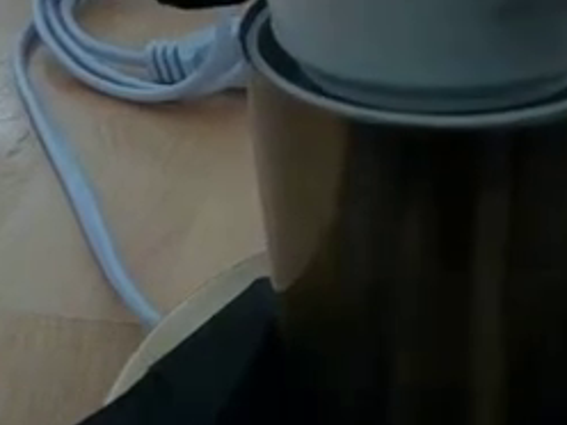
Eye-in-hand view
is the surface at (10, 369) more distant from the lens than the metal socket at pixel (453, 270)
Reply YES or NO.

YES

closer to camera: the surface at (154, 257) or the surface at (350, 85)?

the surface at (350, 85)

Tell me the distance from the viewpoint to the surface at (90, 348).

15.7cm

Could you tell me how far apart the surface at (458, 341) and the metal socket at pixel (453, 270) really are?

0.8cm

How far off is the surface at (458, 341) from whoever took this picture?

6.8cm

